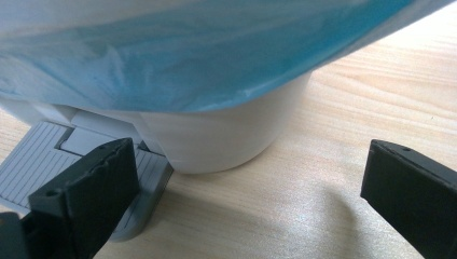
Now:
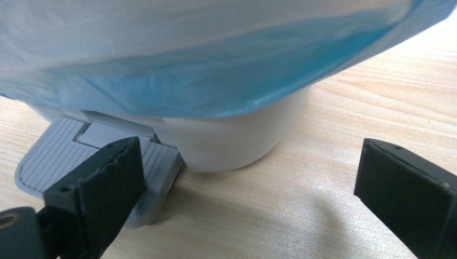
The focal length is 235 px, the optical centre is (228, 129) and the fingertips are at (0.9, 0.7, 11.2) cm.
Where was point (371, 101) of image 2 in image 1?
[371, 96]
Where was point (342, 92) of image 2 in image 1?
[340, 86]
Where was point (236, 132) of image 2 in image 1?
[227, 130]
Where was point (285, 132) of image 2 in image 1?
[280, 128]
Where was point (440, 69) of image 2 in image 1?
[441, 62]
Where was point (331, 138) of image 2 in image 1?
[330, 135]
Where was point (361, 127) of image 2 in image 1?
[361, 124]
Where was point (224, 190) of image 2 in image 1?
[214, 193]
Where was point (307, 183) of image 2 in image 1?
[305, 185]
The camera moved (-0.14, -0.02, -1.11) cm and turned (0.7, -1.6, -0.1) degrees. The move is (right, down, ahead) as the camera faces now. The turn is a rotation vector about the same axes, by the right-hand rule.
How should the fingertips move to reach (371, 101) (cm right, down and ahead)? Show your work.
In image 1: (371, 96)
Lens distortion: small
Corrected for the turn = (371, 96) rotated by (-0.7, 1.6, 0.1) degrees = (380, 99)
Disparity in x = 380 − 371 = 9 px, too small to triangulate
Depth ≈ 14.8 cm
Right of the camera = (x − centre x) × depth / focal length = (371 − 228) × 14.8 / 235 = 9.0 cm
Down from the camera = (y − centre y) × depth / focal length = (101 − 129) × 14.8 / 235 = -1.8 cm
From the fingertips = (right, down, depth) − fingertips = (9.0, -1.8, 14.8) − (0.9, 0.7, 11.2) = (8.1, -2.5, 3.6) cm
Would closing now pinch that exact spot? no
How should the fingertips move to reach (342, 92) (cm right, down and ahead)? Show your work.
In image 1: (340, 86)
Lens distortion: small
Corrected for the turn = (340, 86) rotated by (-0.7, 1.6, 0.1) degrees = (348, 89)
Disparity in x = 348 − 342 = 6 px, too small to triangulate
Depth ≈ 15.3 cm
Right of the camera = (x − centre x) × depth / focal length = (342 − 228) × 15.3 / 235 = 7.4 cm
Down from the camera = (y − centre y) × depth / focal length = (92 − 129) × 15.3 / 235 = -2.4 cm
From the fingertips = (right, down, depth) − fingertips = (7.4, -2.4, 15.3) − (0.9, 0.7, 11.2) = (6.5, -3.1, 4.1) cm
Would closing now pinch that exact spot? no
